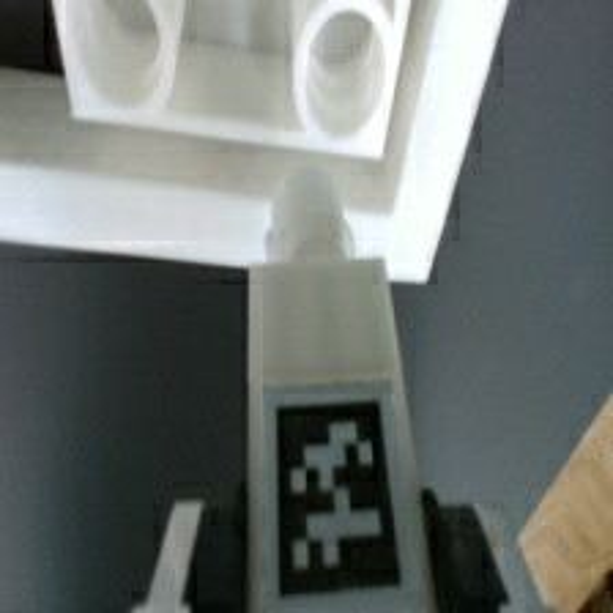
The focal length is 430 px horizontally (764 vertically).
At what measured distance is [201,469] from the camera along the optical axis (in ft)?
0.944

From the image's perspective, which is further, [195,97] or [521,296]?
[521,296]

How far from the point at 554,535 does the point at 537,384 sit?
186.2 centimetres

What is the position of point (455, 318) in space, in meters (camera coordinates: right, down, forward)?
(0.078, 0.005, 0.233)

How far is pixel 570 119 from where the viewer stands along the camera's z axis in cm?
18.2

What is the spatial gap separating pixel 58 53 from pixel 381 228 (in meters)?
0.123

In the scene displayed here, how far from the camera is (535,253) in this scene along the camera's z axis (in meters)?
0.215

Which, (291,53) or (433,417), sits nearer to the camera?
(291,53)

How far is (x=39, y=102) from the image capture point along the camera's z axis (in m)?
0.156

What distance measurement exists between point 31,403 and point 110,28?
0.164 meters

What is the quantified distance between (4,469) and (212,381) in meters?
0.145

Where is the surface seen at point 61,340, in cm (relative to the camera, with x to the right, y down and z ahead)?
(-13.0, 1.1, 22.6)

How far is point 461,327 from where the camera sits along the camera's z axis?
0.775ft

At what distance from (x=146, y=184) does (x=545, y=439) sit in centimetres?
26.9

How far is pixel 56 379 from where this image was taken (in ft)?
0.785

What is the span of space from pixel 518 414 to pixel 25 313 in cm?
28.4

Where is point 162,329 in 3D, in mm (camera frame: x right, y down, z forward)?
(-77, 8, 226)

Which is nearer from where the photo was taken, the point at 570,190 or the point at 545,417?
the point at 570,190

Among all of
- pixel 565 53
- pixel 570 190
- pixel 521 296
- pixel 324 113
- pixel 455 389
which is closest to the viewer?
pixel 324 113

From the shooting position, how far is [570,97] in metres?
0.178

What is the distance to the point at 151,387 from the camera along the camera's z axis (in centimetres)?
24.7

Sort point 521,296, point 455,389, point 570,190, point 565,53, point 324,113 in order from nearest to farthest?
point 324,113
point 565,53
point 570,190
point 521,296
point 455,389

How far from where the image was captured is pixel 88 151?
0.496ft
